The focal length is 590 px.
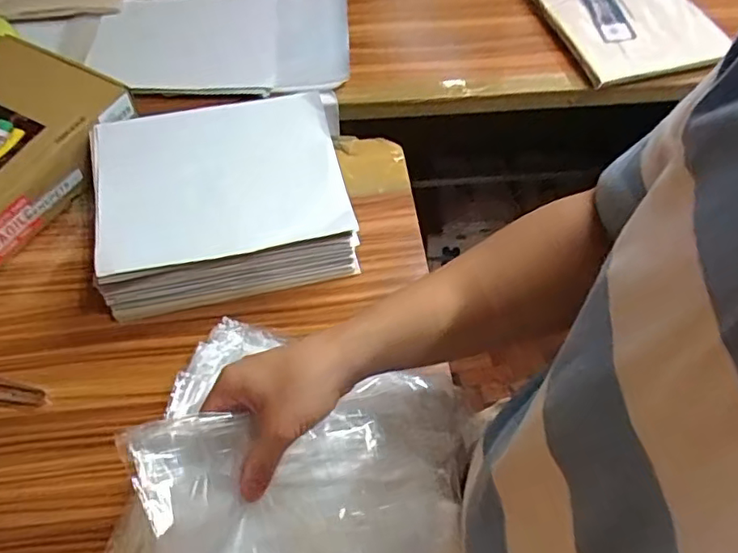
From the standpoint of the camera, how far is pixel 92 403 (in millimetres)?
546

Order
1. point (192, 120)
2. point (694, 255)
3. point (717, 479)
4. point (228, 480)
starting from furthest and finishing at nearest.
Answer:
point (192, 120)
point (228, 480)
point (694, 255)
point (717, 479)

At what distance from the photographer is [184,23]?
2.868 ft

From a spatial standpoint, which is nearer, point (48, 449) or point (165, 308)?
point (48, 449)

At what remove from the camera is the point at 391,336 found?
1.414 ft

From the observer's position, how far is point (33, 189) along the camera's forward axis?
62.7 centimetres

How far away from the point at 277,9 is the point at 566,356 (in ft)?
2.48

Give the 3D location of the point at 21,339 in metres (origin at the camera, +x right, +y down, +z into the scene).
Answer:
(-0.351, 0.063, 0.577)

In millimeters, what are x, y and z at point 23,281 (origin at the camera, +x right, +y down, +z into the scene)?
(-368, 6, 610)

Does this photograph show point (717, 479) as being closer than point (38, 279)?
Yes

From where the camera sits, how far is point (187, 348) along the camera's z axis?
58.3 cm

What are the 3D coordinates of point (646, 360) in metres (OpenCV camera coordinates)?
(0.124, 0.037, 0.272)

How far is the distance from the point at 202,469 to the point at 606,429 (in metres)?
0.27

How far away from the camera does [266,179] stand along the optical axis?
645mm

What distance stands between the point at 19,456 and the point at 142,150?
32.8 cm

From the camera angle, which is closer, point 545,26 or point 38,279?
point 38,279

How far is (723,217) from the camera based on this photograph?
0.821ft

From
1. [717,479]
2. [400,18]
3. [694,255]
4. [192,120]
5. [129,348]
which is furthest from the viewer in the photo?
[400,18]

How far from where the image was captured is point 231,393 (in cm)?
44.0

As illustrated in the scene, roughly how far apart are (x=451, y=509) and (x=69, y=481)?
332mm

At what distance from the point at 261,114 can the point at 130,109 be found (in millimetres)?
165

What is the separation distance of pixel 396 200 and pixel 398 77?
215 mm

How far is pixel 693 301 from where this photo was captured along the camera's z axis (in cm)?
25.2
